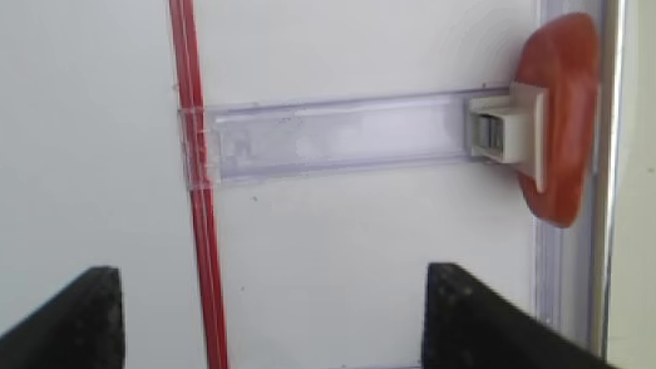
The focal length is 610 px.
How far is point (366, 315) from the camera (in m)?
0.313
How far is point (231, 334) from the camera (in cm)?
31.6
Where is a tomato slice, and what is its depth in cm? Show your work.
Pixel: (560, 60)
Edges: (557, 18), (557, 225)
Size in pixels = 225 - 18 = 207 px
Actual size: about 8.0 cm
Depth = focal length * actual size / size in pixels = 610 * 8.0 / 207 = 23.6 cm
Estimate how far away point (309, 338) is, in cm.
31.6
